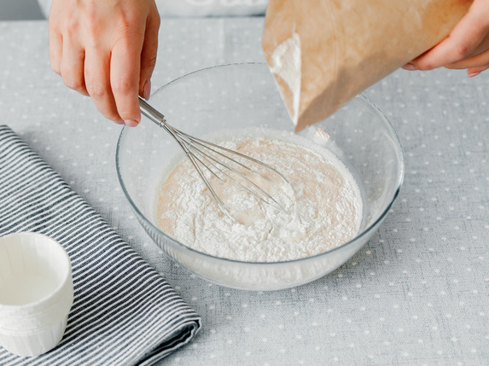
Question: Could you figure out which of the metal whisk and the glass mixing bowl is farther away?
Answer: glass mixing bowl

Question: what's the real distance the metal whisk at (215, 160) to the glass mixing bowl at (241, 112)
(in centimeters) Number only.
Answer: 12.6

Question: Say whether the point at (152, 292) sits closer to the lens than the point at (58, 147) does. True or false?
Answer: True

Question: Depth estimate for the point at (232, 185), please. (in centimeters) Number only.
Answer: 74.3

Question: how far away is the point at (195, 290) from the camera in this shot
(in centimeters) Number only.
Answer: 69.6

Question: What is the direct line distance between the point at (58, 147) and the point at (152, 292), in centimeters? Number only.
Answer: 19.7

